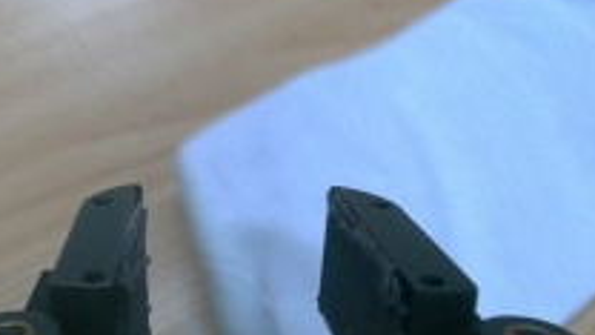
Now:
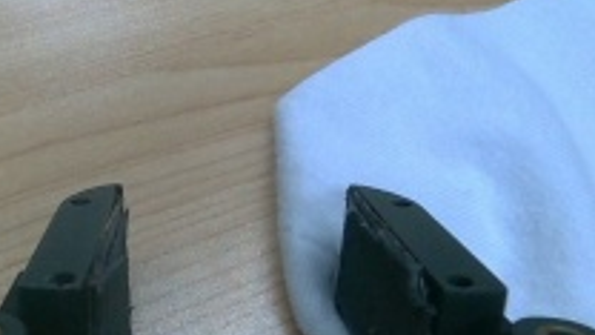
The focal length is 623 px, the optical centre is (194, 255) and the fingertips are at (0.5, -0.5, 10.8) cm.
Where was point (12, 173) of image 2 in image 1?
out of view
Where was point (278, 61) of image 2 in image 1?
[185, 119]
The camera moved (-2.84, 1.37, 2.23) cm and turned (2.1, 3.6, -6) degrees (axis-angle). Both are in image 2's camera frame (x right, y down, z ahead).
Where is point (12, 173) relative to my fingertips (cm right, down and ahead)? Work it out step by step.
Same point in image 1: out of view, so can't triangulate
Estimated depth ~ 12.1 cm
Right of the camera = (x - centre x) * depth / focal length = (12 - 194) * 12.1 / 623 = -3.5 cm
Down from the camera = (y - centre y) * depth / focal length = (173 - 255) * 12.1 / 623 = -1.6 cm
From the fingertips = (right, down, depth) - fingertips = (-3.5, -1.6, 12.1) - (0.5, -0.5, 10.8) = (-4.0, -1.1, 1.3) cm
Between the fingers? no
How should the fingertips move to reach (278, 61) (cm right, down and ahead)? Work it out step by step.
Same point in image 1: (185, 119)
Lens distortion: small
With the camera's turn undone = (185, 119) rotated by (-2.1, -3.6, 6) degrees = (159, 140)
Disparity in x = 159 - 278 = -119 px
Pixels from centre = 159 - 194 = -35 px
Depth = (focal length * move right - pixels from centre * move ahead) / disparity = (623 * (-2.84) - (-35) * 2.23) / (-119) = (-1769.32 - (-78.05)) / (-119) = -1691.27 / (-119) = 14.2 cm
Right of the camera = (x - centre x) * depth / focal length = (278 - 194) * 14.2 / 623 = 1.9 cm
Down from the camera = (y - centre y) * depth / focal length = (61 - 255) * 14.2 / 623 = -4.4 cm
From the fingertips = (right, down, depth) - fingertips = (1.9, -4.4, 14.2) - (0.5, -0.5, 10.8) = (1.4, -3.9, 3.4) cm
Between the fingers? no
